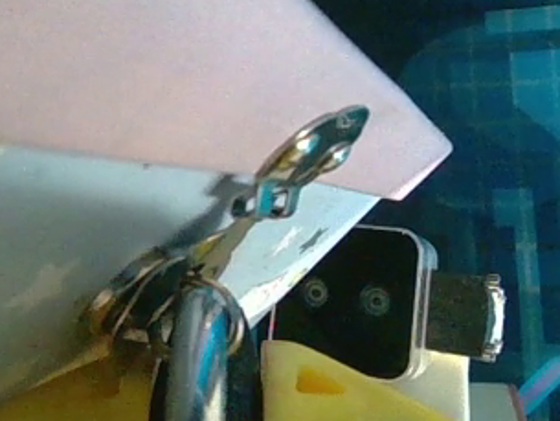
**For this image, determine the depth of the spot at (469, 2). A rough figure will do. Tell me briefly.**
I'd estimate 712 millimetres.

**Along the viewing direction, how far away is the spot at (529, 61)? A rough figure will do. Tell me briefly.**
The spot at (529, 61) sits about 692 millimetres away.

**is the spot at (278, 208) behind the spot at (180, 116) depth-wise**
yes

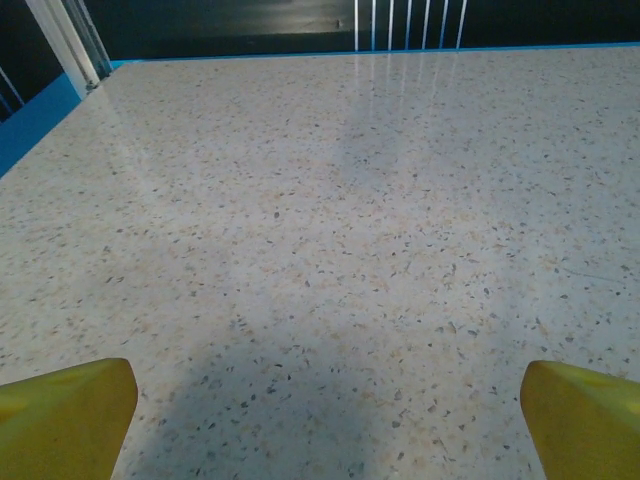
**For this image, determine the depth of the spot at (19, 287). A rough figure will do. Tell me briefly.**
I'd estimate 226 millimetres.

**Along the viewing direction, how far away is the spot at (49, 175)? A rough figure will do. Tell me briefly.**
The spot at (49, 175) sits about 306 millimetres away.

**is the spot at (113, 20) behind the spot at (391, 185) depth-wise**
yes

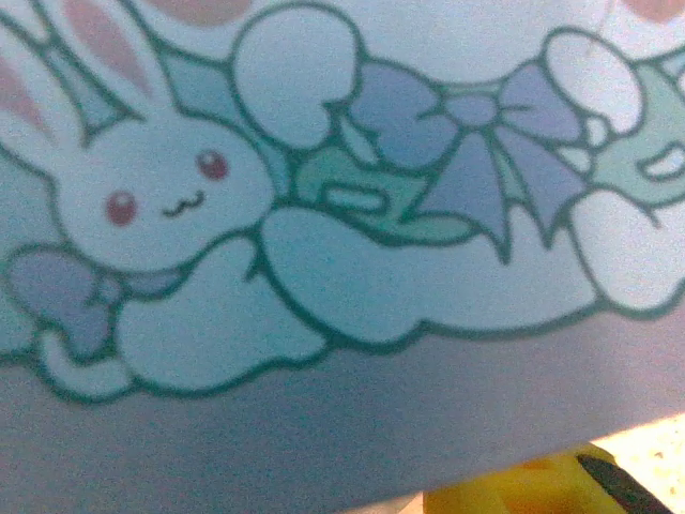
**For this image, determine the depth of the spot at (655, 433). A rough figure will do. Tell me briefly.**
I'd estimate 117 millimetres.

**Along the viewing direction, how far away is the spot at (545, 497)? A rough figure will do. Tell me briefly.**
The spot at (545, 497) sits about 55 millimetres away.

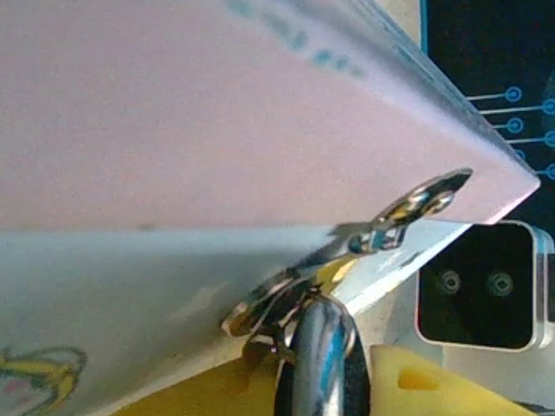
**For this image, determine the depth of the spot at (345, 218). A rough figure will do. Tell me briefly.**
I'd estimate 84 millimetres.

**Along the viewing direction, how far away is the spot at (215, 253)? A rough figure will do. Tell me briefly.**
The spot at (215, 253) sits about 70 millimetres away.

